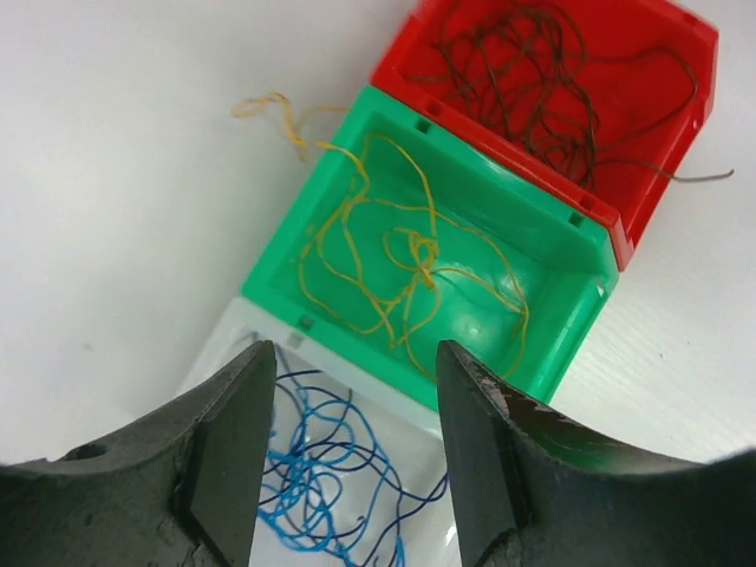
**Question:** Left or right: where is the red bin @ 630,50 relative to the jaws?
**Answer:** right

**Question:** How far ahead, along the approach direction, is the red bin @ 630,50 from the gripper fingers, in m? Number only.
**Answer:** 0.203

